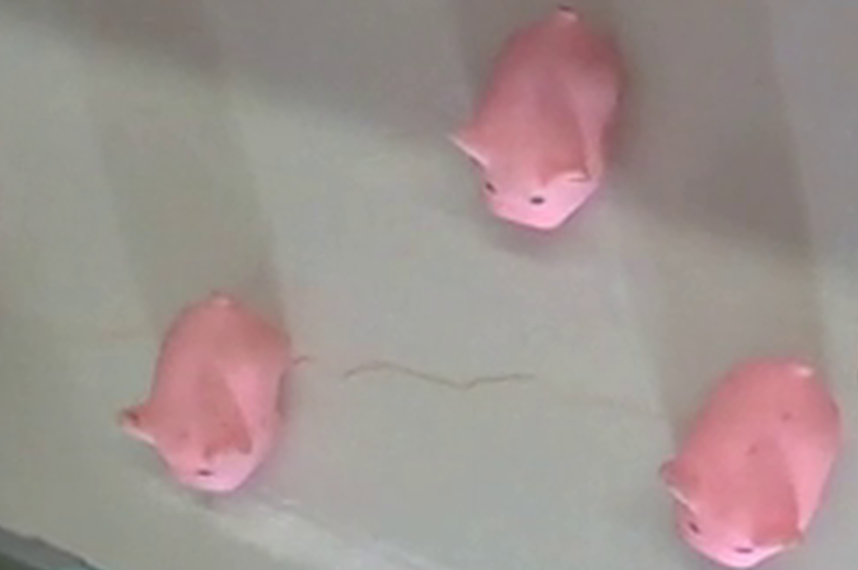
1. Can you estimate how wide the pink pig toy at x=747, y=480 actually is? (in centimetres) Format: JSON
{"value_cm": 3.0}
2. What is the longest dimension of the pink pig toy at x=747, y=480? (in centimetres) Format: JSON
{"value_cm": 4.4}
